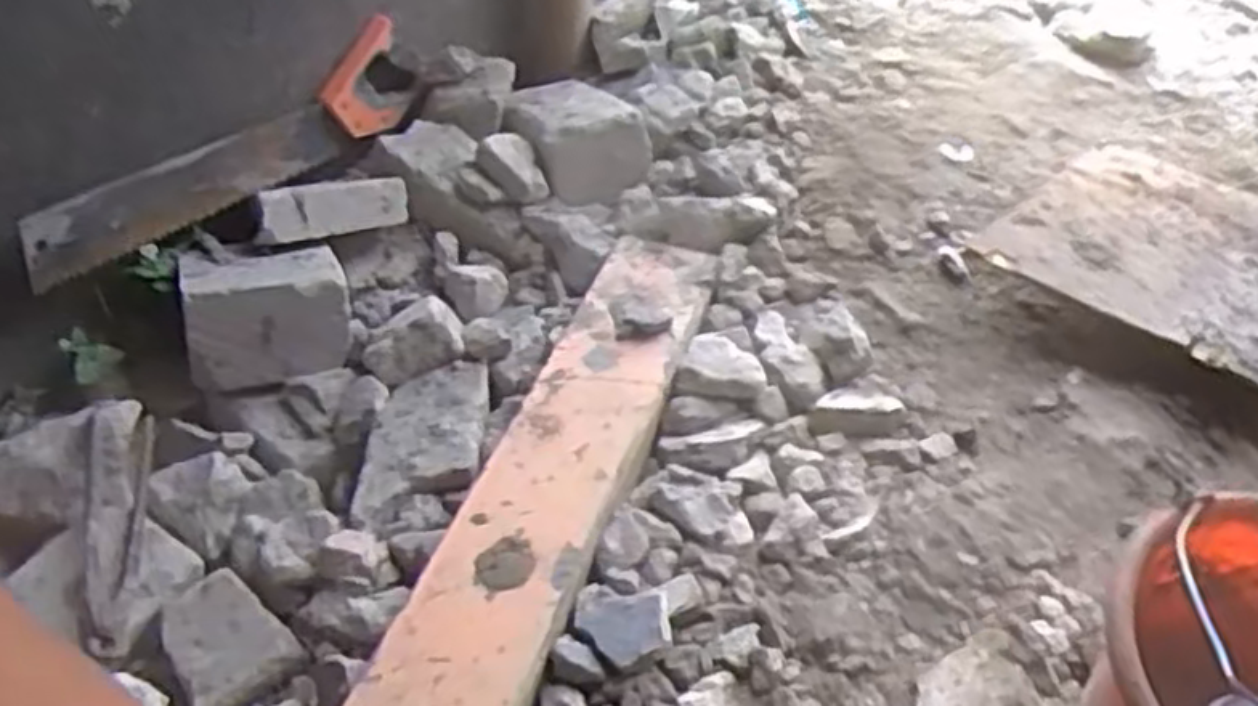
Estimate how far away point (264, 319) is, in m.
0.97
